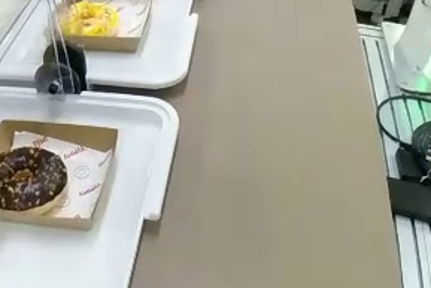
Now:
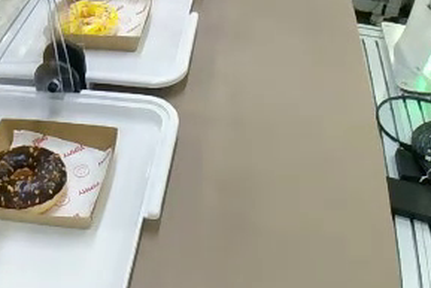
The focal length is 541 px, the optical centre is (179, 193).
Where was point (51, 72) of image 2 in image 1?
[51, 73]
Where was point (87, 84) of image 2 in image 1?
[87, 85]
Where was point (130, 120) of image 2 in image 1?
[130, 121]
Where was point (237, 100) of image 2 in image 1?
[238, 101]
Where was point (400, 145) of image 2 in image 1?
[401, 145]
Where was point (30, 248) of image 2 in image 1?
[31, 249]
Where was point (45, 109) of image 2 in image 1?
[46, 111]
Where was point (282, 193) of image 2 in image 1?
[282, 193]
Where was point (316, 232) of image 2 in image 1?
[317, 232]
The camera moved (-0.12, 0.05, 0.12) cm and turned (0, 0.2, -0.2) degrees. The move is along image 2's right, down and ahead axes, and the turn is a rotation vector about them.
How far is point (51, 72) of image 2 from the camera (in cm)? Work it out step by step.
Same point in image 1: (51, 73)
Lens distortion: too large to triangulate
Depth by eye ≈ 61.8 cm
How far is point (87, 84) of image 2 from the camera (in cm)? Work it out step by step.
Same point in image 1: (87, 85)
Lens distortion: small
Without the rotation = (87, 85) rotated by (0, -0.2, 0.2) degrees = (85, 85)
Disparity in x = 85 - 87 = -2 px, too small to triangulate
Depth by eye ≈ 67.9 cm
